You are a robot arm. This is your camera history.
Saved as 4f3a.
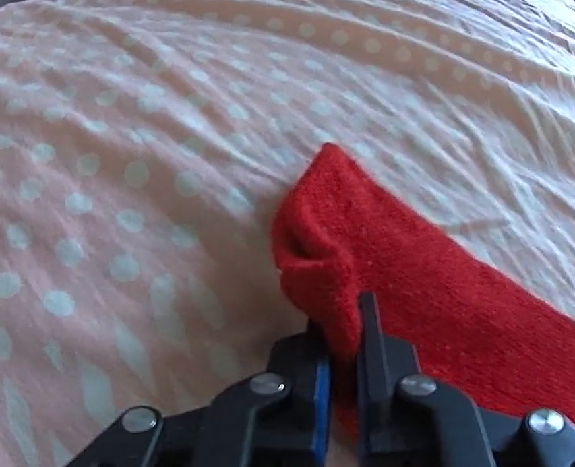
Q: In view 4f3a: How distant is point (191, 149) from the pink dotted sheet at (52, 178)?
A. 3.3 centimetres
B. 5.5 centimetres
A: B. 5.5 centimetres
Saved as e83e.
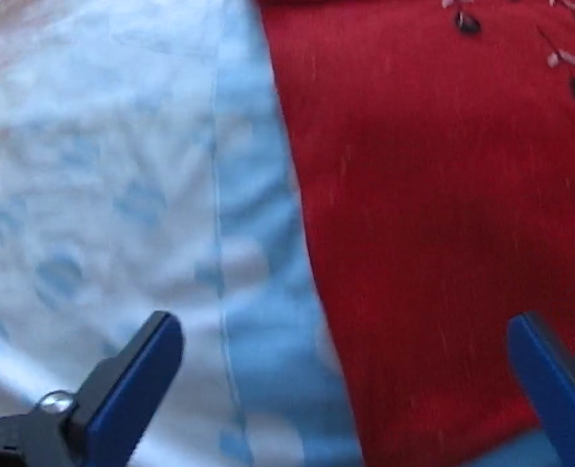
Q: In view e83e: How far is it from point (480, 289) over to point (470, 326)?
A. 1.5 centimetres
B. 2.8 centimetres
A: A. 1.5 centimetres
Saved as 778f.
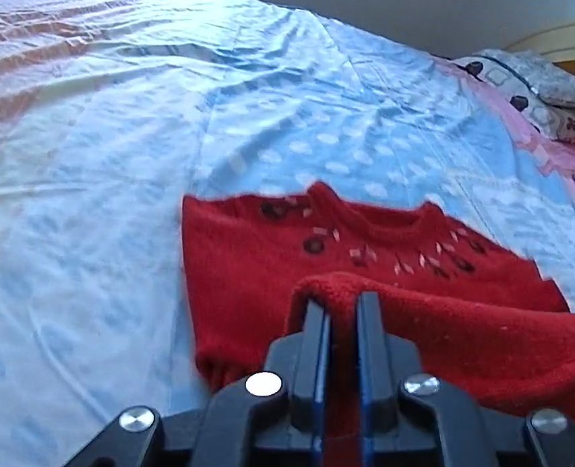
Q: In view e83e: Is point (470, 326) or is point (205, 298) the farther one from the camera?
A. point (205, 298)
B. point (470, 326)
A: A. point (205, 298)
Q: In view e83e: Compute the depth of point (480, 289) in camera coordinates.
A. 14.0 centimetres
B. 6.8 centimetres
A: A. 14.0 centimetres
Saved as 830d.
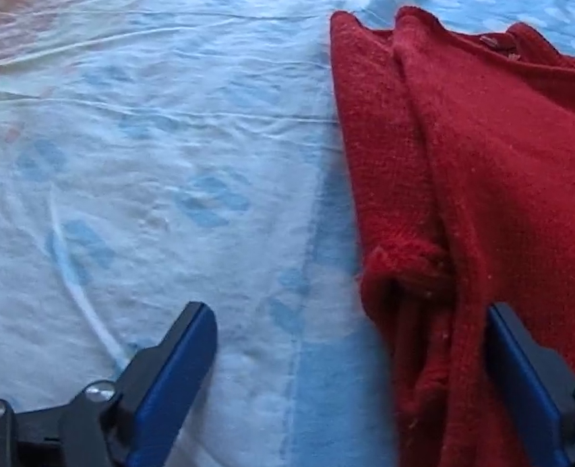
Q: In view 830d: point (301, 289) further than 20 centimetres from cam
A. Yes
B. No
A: B. No
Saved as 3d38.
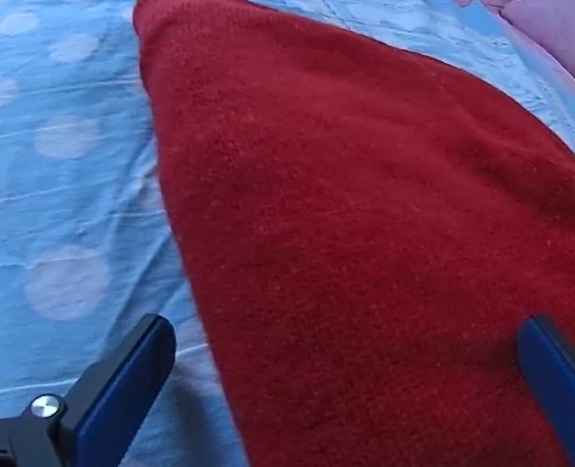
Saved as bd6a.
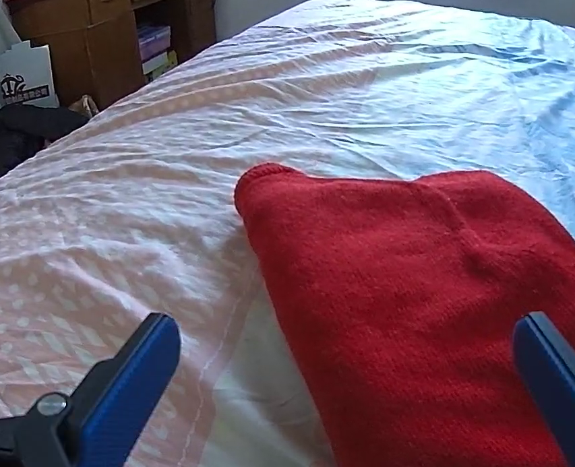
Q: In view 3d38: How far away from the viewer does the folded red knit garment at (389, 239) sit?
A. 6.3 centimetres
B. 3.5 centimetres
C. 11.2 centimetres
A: C. 11.2 centimetres
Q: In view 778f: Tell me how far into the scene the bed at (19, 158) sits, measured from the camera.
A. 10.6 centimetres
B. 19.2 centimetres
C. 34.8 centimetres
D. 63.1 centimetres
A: C. 34.8 centimetres
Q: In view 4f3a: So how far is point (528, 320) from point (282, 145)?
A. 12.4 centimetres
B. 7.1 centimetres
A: A. 12.4 centimetres
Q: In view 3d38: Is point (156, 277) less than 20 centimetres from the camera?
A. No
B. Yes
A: B. Yes
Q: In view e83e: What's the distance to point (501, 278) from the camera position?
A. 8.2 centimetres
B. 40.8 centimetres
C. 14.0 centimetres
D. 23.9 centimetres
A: C. 14.0 centimetres
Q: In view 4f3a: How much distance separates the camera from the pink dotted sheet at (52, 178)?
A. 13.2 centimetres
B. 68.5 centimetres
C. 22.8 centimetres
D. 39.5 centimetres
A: A. 13.2 centimetres
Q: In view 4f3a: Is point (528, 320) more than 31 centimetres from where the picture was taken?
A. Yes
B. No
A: B. No
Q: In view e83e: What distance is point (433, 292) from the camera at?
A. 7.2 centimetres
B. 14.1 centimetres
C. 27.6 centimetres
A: B. 14.1 centimetres
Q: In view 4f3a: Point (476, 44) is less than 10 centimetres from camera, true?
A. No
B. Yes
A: A. No
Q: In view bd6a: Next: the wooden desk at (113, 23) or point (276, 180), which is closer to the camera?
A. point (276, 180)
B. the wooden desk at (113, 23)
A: A. point (276, 180)
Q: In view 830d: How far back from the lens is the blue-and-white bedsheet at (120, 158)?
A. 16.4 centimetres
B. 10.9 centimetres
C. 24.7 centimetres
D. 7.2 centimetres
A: A. 16.4 centimetres
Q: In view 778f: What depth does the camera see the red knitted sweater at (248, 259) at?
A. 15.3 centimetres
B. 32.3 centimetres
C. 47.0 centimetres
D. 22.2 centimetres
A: B. 32.3 centimetres
